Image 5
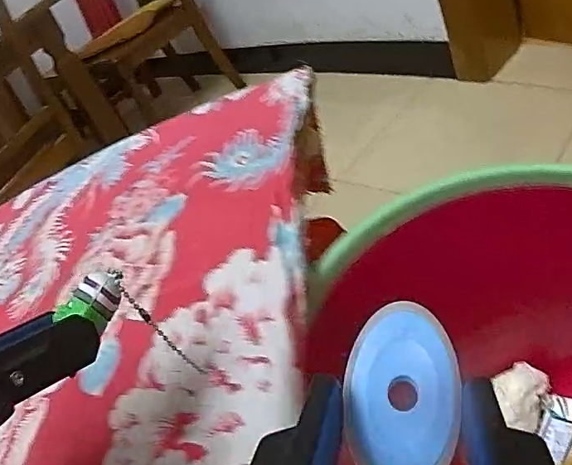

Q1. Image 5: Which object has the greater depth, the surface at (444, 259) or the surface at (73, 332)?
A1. The surface at (444, 259) is the farther one.

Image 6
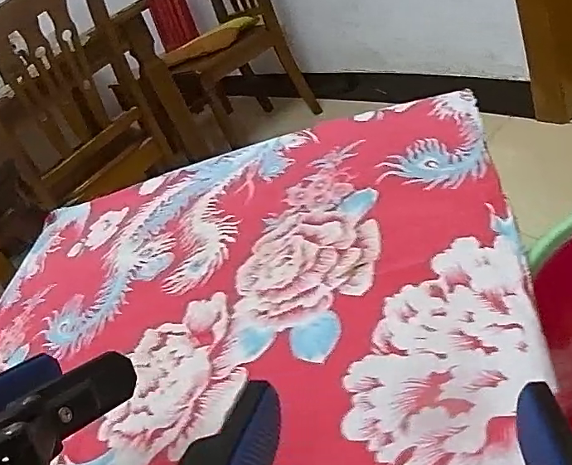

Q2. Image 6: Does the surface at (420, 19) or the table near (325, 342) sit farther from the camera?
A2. The surface at (420, 19) is the farther one.

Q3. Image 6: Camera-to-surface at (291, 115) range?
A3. About 211.9 cm from the camera.

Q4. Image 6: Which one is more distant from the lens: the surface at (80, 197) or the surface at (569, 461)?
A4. The surface at (80, 197) is further.

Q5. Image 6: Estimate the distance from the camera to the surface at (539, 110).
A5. I'd estimate 133.3 cm.

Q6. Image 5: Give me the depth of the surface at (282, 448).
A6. Maybe 9.2 cm.

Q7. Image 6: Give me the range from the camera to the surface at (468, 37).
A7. I'd estimate 139.5 cm.

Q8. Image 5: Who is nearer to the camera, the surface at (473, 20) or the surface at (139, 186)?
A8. The closer one is the surface at (139, 186).

